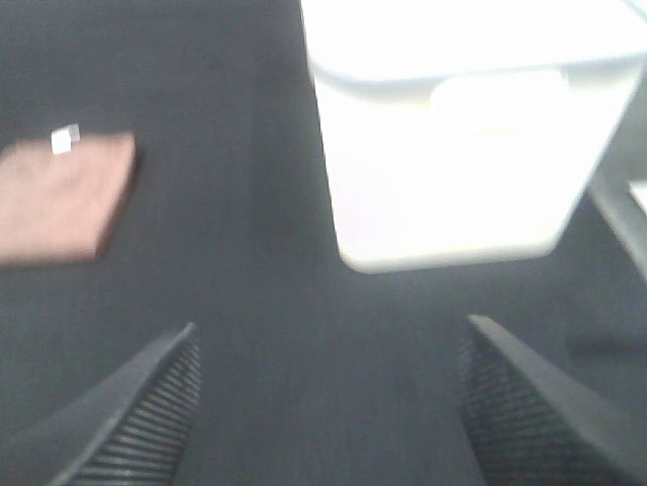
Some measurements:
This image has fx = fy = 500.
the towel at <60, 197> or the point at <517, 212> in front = point at <517, 212>
